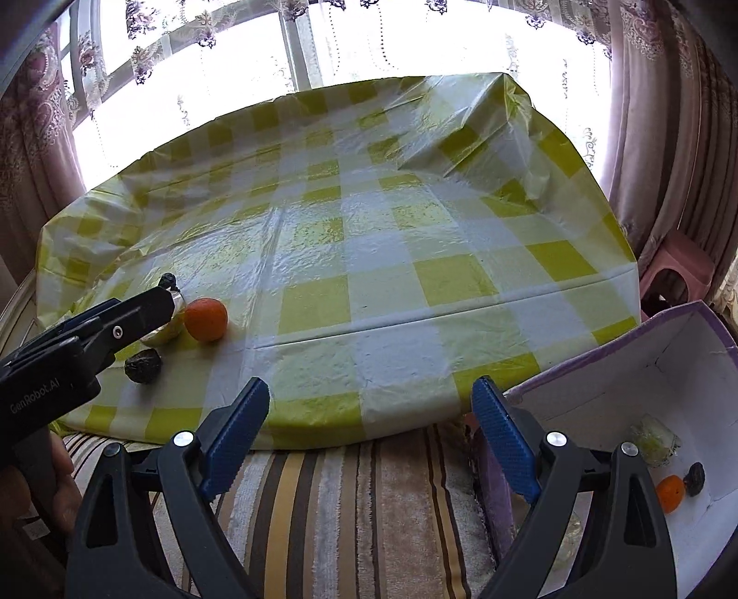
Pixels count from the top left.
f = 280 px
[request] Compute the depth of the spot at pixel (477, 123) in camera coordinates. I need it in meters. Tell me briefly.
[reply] 0.307 meters from the camera.
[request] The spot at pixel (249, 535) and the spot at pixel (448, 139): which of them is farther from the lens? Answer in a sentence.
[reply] The spot at pixel (448, 139) is further away.
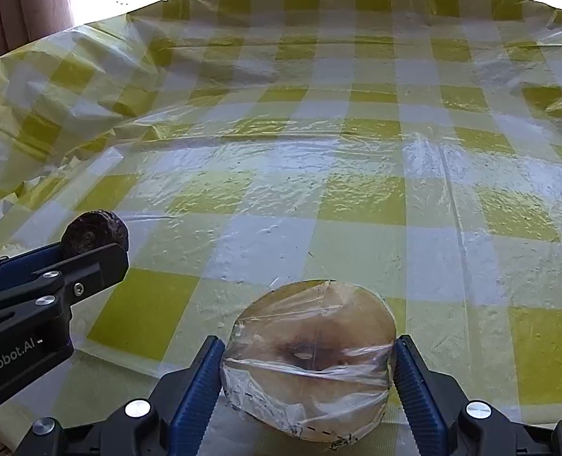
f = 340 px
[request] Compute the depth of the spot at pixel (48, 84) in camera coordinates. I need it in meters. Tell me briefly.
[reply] 0.366 meters from the camera.
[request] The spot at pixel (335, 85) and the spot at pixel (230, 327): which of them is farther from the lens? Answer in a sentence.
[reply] The spot at pixel (335, 85) is further away.
